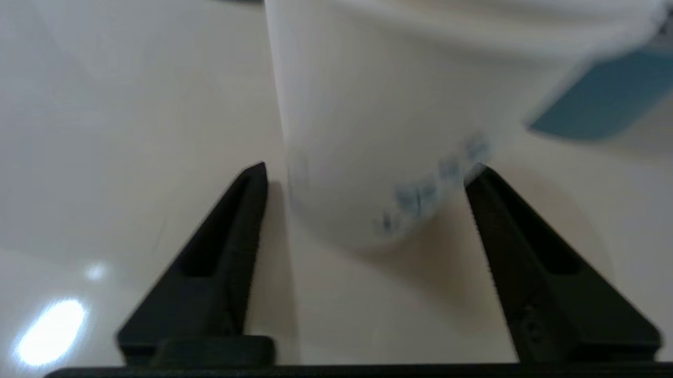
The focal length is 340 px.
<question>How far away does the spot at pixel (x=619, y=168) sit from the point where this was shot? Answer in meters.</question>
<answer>~0.153 meters</answer>
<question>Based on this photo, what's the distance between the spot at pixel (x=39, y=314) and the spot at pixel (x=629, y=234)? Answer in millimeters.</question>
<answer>~201 millimeters</answer>
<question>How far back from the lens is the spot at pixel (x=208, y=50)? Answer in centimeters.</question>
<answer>~15.7 centimeters</answer>
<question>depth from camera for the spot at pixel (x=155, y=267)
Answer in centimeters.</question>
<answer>~10.5 centimeters</answer>
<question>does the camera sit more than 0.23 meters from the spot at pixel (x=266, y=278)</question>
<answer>no</answer>
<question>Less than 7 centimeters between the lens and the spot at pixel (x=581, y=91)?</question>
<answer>no</answer>
